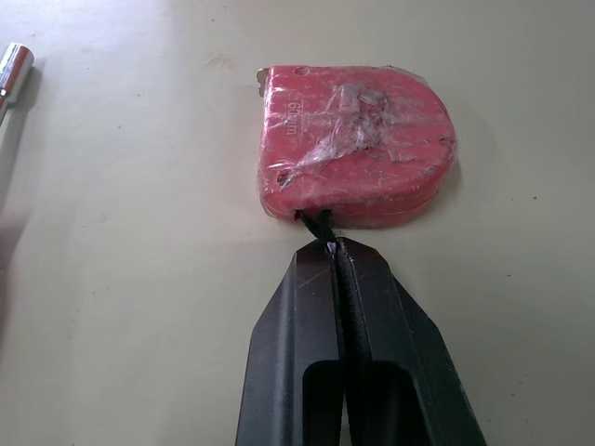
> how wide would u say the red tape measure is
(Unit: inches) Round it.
Measured across, the red tape measure comes to 2 in.
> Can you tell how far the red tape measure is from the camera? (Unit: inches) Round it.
Relative to the camera, the red tape measure sits at a depth of 4 in.
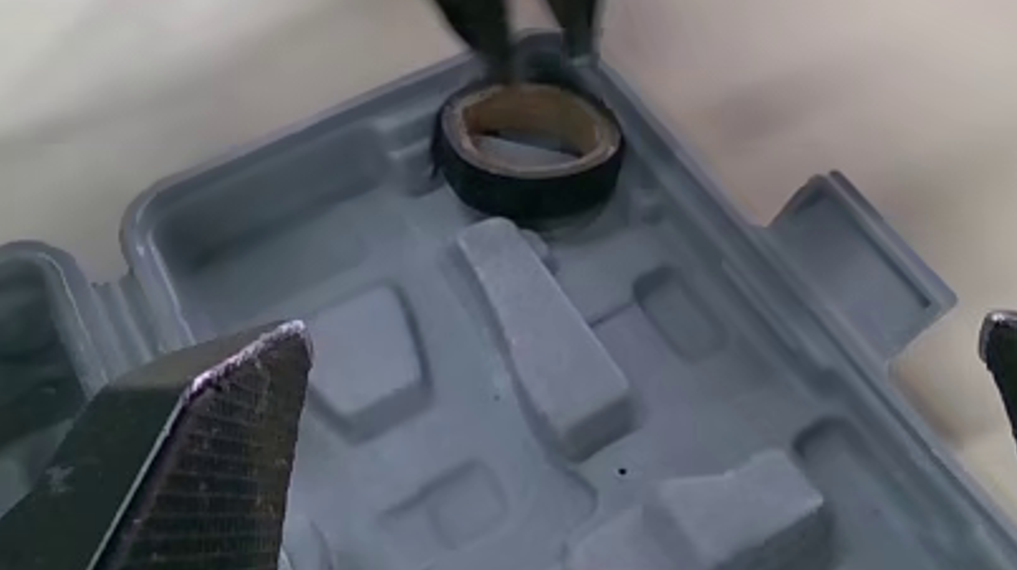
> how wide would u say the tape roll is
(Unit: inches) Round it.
Measured across, the tape roll comes to 2 in.
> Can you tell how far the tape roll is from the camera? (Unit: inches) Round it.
Relative to the camera, the tape roll sits at a depth of 9 in.
